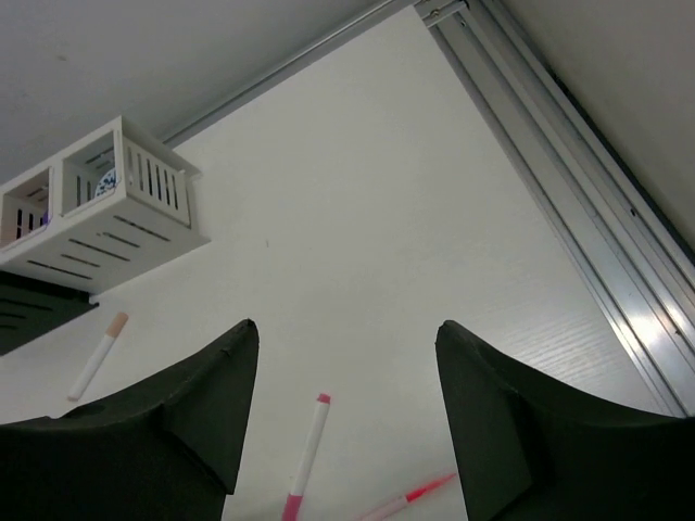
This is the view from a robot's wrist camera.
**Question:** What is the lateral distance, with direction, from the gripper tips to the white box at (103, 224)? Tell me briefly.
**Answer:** 25 centimeters to the left.

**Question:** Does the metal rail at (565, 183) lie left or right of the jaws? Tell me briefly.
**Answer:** Right, judging by the image.

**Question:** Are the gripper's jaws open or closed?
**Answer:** Open

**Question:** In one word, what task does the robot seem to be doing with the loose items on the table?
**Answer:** Tidying

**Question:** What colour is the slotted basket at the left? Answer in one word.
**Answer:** White

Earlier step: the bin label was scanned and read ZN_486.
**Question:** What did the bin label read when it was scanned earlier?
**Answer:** The bin label read ZN_486.

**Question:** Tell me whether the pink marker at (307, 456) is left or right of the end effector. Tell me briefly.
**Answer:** Confirmed: left.

